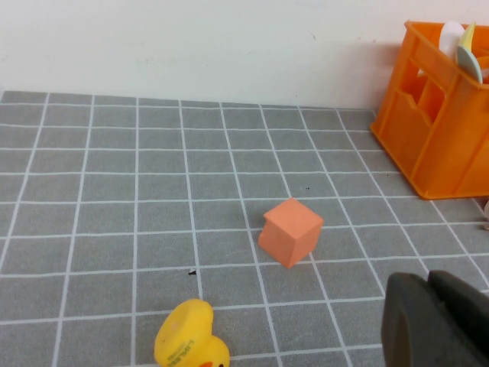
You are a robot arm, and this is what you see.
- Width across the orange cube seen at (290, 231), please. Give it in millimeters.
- 58 mm
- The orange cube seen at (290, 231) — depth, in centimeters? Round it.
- 39 cm
